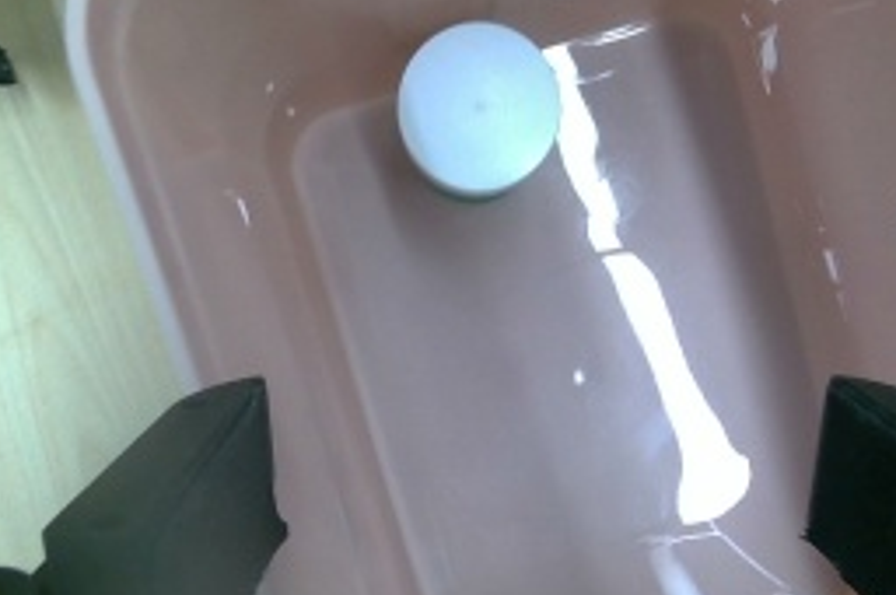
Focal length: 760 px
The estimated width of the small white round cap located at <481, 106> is 1.6 inches.
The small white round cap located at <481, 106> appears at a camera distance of 7.3 inches.
